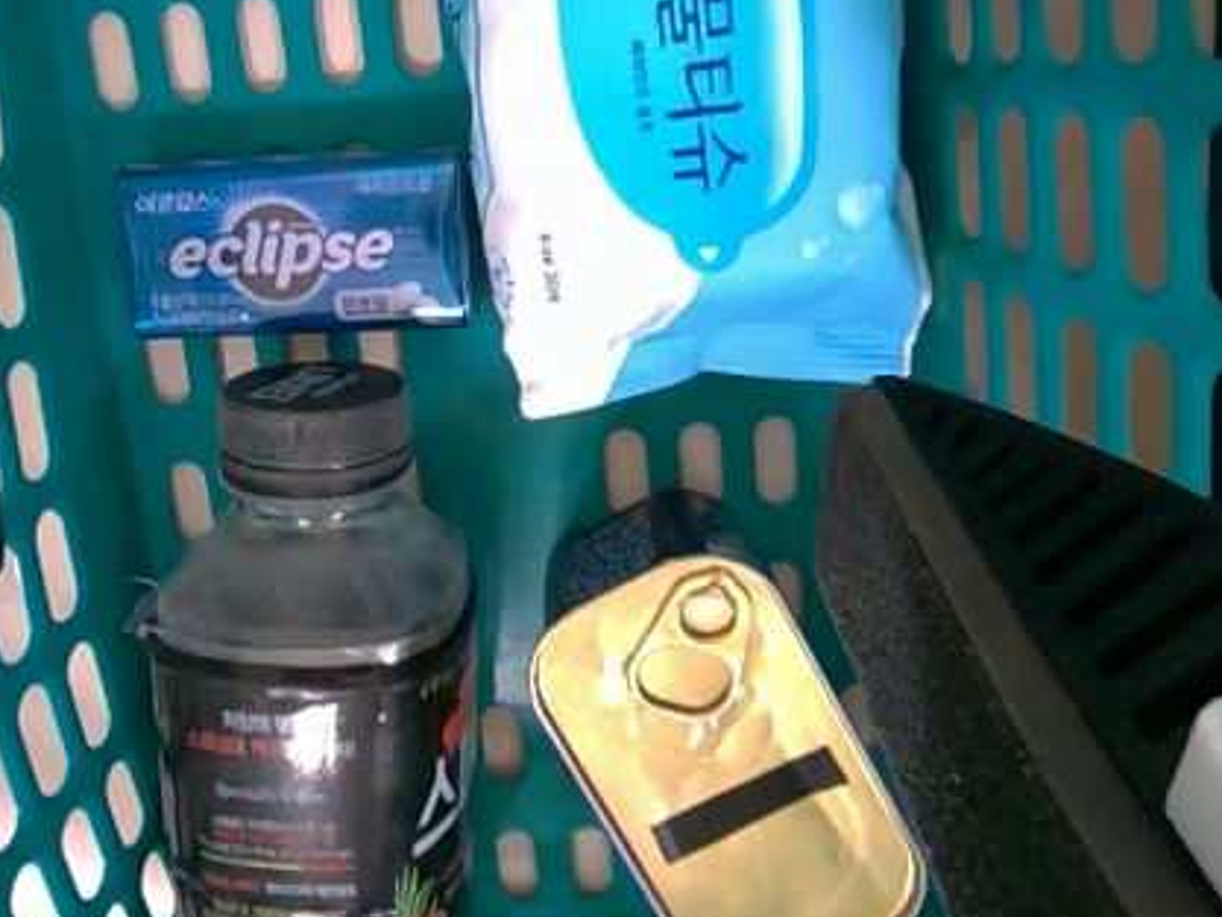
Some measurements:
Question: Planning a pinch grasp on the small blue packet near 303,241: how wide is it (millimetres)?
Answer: ~37 mm

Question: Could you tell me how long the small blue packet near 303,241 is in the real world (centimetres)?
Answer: ~7.5 cm

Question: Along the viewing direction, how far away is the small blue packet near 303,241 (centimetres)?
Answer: ~24.6 cm

